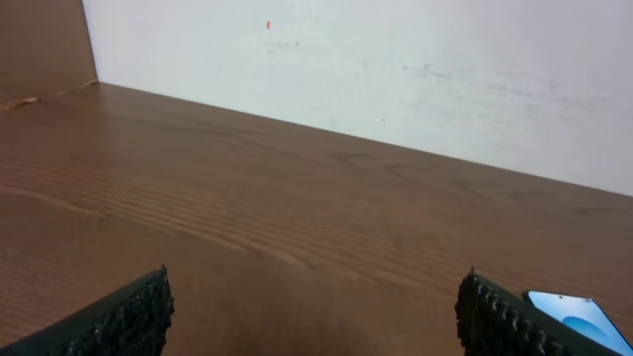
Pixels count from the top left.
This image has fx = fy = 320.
Q1. fingertips to the phone, forward component along the gripper's axis only? Use a full sentence.
A1. The gripper's remaining advance to be level with the phone is 15.5cm.

Q2. left or right of the gripper, the phone? Use a full sentence.
A2. Relative to my fingers, the phone is on my right.

Q3. Looking through the gripper camera, what's the vertical distance between the gripper's aim line and the phone? Use a full sentence.
A3. Aligning the fingers with the phone, as seen in the wrist camera, takes a vertical move of 18.5cm down.

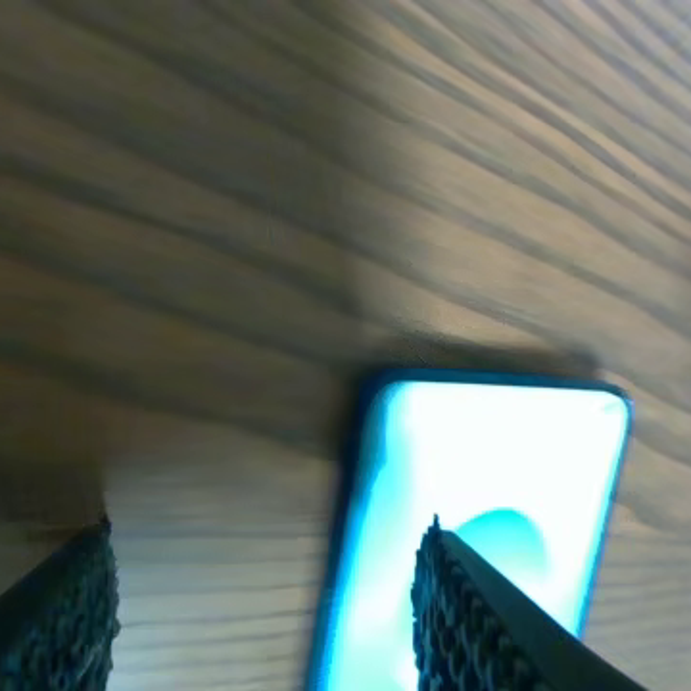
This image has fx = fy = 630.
Q4. fingertips to the phone, forward component along the gripper's axis only? Use a full sentence.
A4. The gripper's remaining advance to be level with the phone is 3.2cm.

Q5. left or right of the gripper, the phone? Use a full sentence.
A5. Relative to my fingers, the phone is on my right.

